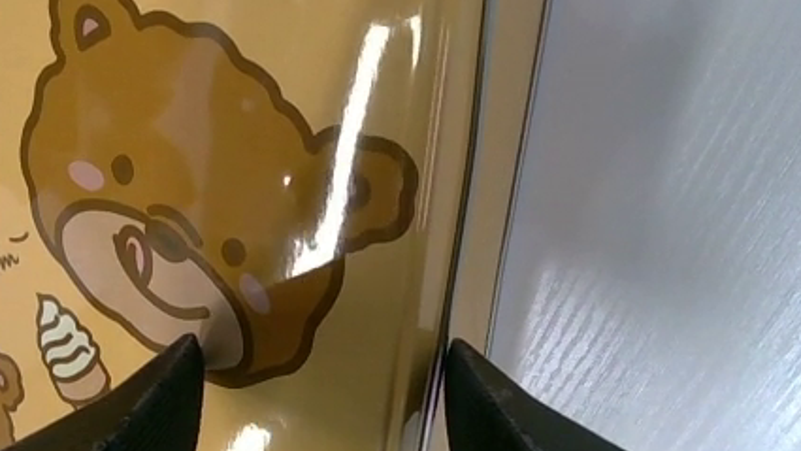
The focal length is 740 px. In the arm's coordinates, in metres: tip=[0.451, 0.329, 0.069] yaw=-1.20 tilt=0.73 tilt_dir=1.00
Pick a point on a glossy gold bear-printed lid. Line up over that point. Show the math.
Glossy gold bear-printed lid: at (168, 51)
Spot straight below the gripper: (322, 356)
Offset right in the picture ≈ -0.022 m
Offset up in the picture ≈ 0.059 m
Picture right, in the arm's axes = (cos(yaw), sin(yaw)) = (cos(-1.20), sin(-1.20)) = (0.362, -0.932)
Picture up, in the arm's axes = (-sin(yaw), cos(yaw)) = (0.932, 0.362)
Move = offset right × picture right + offset up × picture up = -0.022 × (0.362, -0.932) + 0.059 × (0.932, 0.362) = (0.047, 0.042) m
Goal = tip + move = (0.451, 0.329) + (0.047, 0.042) = (0.498, 0.371) m
Length of the move = √(0.047² + 0.042²) = 0.063 m
Lined up before moving (within 0.02 m)? 0.063 ≥ 0.02, so no
